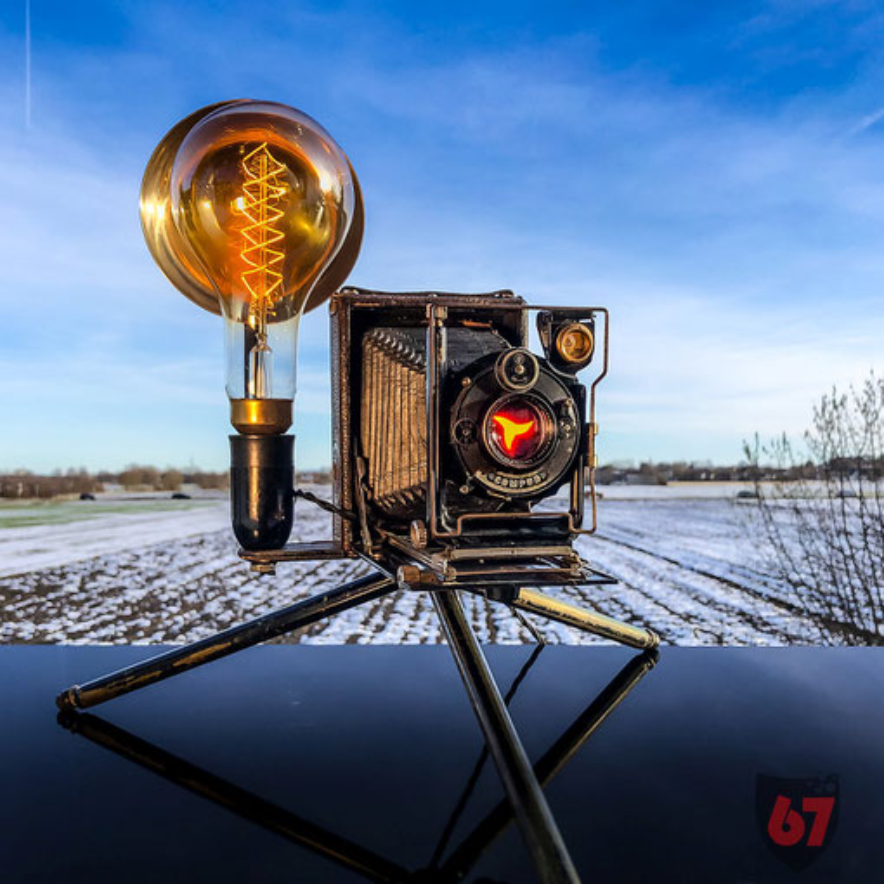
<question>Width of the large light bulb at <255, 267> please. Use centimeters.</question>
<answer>approximately 10.1 centimeters</answer>
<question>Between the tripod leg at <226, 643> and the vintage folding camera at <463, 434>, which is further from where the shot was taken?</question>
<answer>the tripod leg</answer>
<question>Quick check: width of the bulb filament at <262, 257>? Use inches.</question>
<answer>approximately 0.9 inches</answer>
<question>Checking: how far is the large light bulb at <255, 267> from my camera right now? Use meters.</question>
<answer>approximately 0.651 meters</answer>
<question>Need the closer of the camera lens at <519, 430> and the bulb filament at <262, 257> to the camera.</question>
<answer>the camera lens</answer>
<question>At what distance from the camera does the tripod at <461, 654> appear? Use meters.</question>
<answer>approximately 0.563 meters</answer>
